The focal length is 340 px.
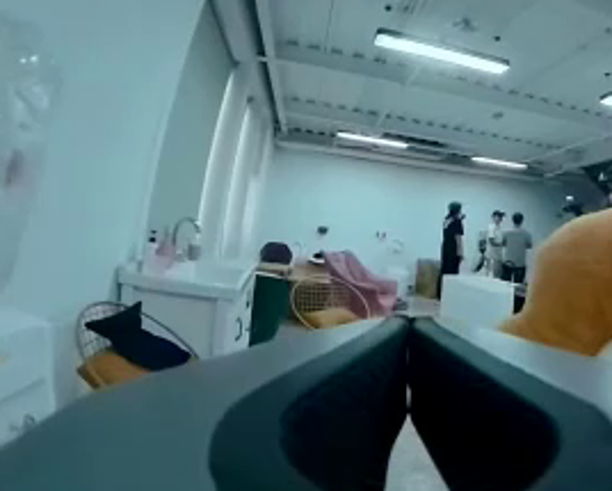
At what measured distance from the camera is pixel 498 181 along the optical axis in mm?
4430

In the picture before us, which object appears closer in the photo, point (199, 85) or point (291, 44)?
point (199, 85)

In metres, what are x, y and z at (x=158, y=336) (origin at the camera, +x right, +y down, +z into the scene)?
(-0.512, 0.325, 1.242)

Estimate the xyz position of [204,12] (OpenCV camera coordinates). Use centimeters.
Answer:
(-78.9, -153.4, 206.2)

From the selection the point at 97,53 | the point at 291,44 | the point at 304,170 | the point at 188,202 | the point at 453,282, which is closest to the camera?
the point at 97,53

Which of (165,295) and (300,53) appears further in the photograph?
(300,53)

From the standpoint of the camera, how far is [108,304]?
1.24 m

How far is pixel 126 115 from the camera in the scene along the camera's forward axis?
129.4 centimetres

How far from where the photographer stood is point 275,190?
189.59 inches

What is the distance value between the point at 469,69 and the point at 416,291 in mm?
3197

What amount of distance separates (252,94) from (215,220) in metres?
1.56

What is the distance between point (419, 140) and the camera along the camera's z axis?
4423 mm

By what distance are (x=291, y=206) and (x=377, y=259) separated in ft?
4.67

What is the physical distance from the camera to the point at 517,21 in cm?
197.9

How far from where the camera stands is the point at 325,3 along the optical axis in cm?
237.8

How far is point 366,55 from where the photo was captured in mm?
3169

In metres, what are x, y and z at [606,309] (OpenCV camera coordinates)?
(0.202, 0.058, 0.187)

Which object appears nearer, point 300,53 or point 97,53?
point 97,53

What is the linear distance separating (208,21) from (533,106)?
360.4cm

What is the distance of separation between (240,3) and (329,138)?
2.62 metres

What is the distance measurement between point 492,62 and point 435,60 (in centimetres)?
85.6

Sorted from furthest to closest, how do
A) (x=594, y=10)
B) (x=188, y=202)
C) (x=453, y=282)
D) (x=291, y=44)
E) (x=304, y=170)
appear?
1. (x=304, y=170)
2. (x=453, y=282)
3. (x=291, y=44)
4. (x=188, y=202)
5. (x=594, y=10)

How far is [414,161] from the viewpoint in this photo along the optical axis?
183.86 inches
